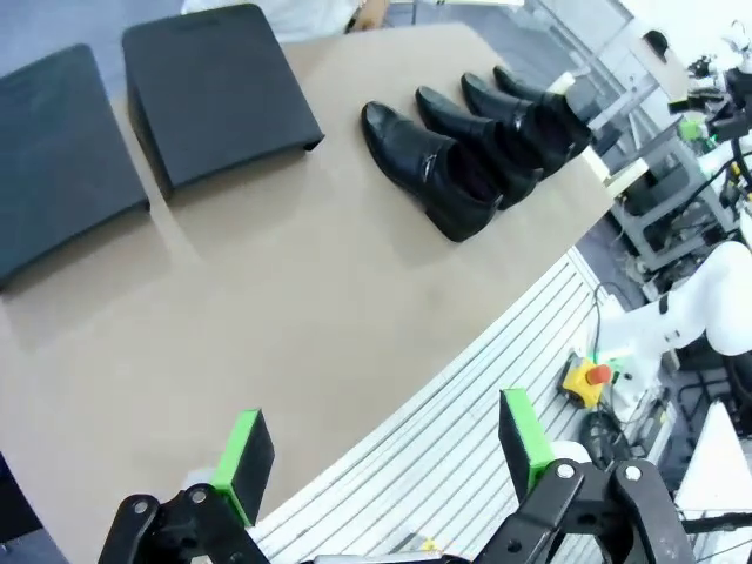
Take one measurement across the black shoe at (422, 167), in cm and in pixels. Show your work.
Real span ≈ 10.2 cm
Opposite edges: (403, 187), (452, 139)
Apparent span = √((452 - 403)² + (187 - 139)²) = 69 px
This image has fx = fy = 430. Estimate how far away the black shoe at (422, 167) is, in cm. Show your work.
Depth = focal length × real span / apparent span = 430 × 10.2 / 69 = 63.6 cm
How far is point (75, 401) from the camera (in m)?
0.369
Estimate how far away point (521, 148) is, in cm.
67.7
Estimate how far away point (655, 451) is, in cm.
82.9
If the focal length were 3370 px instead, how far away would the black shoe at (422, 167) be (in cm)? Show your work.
Depth = focal length × real span / apparent span = 3370 × 10.2 / 69 = 498.2 cm
